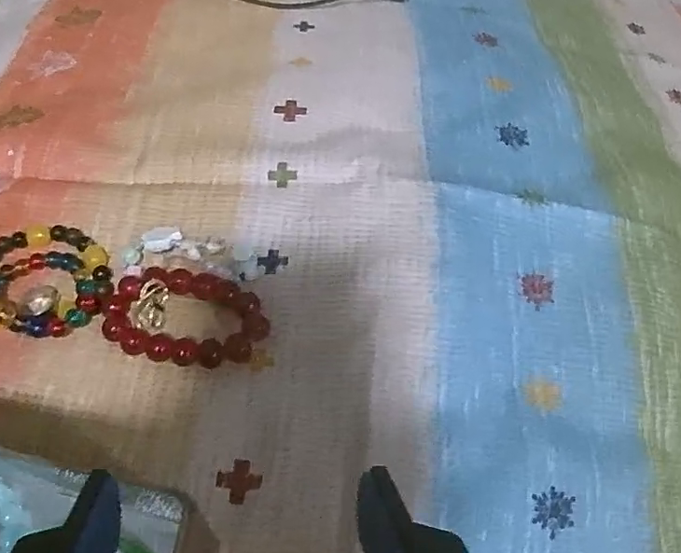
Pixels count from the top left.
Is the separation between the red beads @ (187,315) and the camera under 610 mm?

Yes

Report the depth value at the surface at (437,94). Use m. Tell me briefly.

Seen from the camera, the surface at (437,94) lies at a depth of 0.372 m.

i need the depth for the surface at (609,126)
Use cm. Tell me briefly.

The range from the camera to the surface at (609,126) is 37.9 cm.

